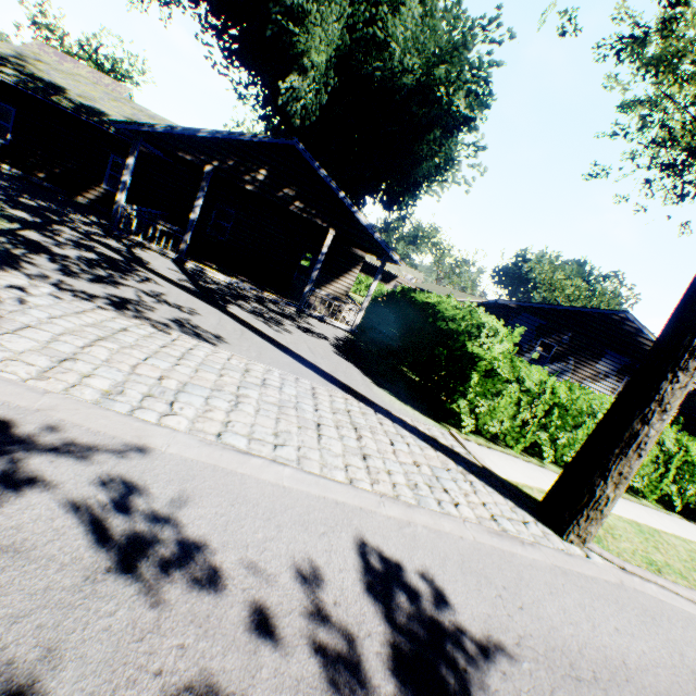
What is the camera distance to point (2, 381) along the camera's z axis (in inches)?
142

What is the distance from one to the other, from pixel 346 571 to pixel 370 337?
1361cm

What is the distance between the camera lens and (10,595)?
206 cm

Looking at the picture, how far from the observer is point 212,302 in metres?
10.1

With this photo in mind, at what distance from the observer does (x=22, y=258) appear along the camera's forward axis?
7023mm

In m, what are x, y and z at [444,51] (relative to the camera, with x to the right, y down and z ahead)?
(4.81, -14.81, 17.39)

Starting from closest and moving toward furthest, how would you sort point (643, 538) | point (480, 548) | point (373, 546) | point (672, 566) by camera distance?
1. point (373, 546)
2. point (480, 548)
3. point (672, 566)
4. point (643, 538)

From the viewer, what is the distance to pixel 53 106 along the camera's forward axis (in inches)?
614

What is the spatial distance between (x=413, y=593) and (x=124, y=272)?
384 inches

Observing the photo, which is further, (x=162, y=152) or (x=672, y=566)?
(x=162, y=152)

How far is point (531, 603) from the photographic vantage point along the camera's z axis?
13.0ft

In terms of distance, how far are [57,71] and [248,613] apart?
2661cm

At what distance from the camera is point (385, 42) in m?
20.2

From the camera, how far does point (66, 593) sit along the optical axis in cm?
219

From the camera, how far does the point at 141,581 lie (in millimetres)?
2438

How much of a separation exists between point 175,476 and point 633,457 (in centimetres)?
652

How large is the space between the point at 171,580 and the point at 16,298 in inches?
206

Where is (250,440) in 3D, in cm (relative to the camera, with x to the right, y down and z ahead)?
(-126, 120, 449)

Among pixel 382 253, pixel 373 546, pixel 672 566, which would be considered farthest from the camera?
pixel 382 253

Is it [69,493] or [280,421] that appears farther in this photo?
[280,421]

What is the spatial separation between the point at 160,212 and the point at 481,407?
16.5 meters

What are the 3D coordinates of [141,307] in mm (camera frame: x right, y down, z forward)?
(-4367, -864, 7375)

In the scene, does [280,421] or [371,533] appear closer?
[371,533]
